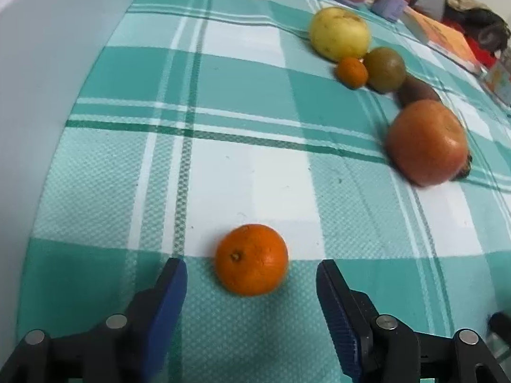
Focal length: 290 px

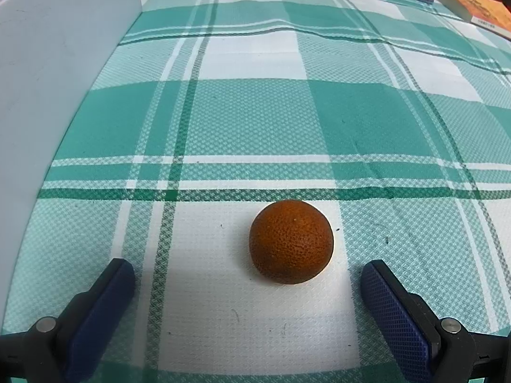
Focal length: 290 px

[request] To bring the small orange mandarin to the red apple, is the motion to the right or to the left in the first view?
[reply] right
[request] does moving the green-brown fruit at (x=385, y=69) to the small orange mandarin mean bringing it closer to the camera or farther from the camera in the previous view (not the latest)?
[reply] closer
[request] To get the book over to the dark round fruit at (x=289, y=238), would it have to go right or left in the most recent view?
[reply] left
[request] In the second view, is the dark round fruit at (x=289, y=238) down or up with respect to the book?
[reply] down
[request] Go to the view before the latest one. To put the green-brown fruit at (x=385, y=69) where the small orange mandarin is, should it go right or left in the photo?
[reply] left
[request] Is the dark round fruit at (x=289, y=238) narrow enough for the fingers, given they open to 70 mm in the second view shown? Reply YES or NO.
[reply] YES
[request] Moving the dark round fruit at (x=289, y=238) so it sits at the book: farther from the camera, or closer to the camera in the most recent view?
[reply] farther
